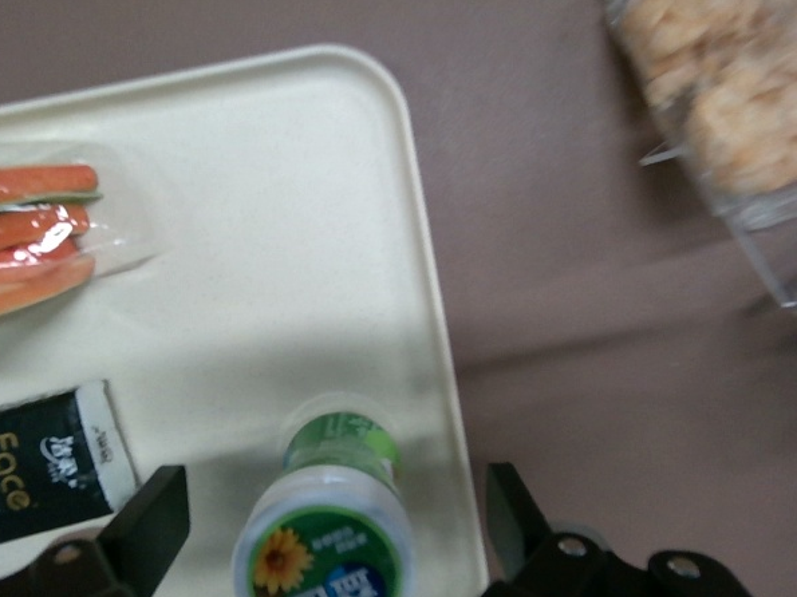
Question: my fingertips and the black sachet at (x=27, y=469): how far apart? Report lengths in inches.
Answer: approx 5.5 inches

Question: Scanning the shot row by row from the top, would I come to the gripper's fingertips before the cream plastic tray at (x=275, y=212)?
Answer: No.

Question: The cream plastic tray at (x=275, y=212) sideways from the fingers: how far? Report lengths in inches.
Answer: It's 1.3 inches left.

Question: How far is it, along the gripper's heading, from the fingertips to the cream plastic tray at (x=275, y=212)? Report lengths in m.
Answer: Looks like 0.081 metres.

